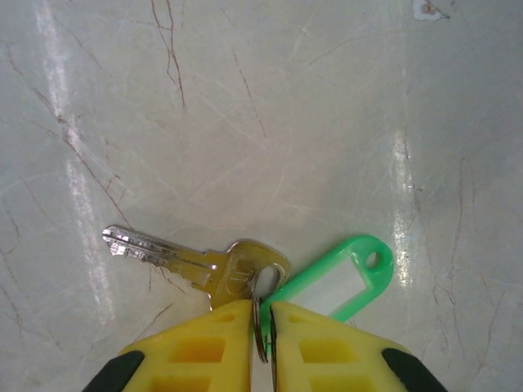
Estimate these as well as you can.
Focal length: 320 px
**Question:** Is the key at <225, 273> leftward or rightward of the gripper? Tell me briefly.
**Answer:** Left for the key at <225, 273>.

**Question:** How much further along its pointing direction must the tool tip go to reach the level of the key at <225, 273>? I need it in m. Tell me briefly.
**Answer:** About 0.006 m, forward only.

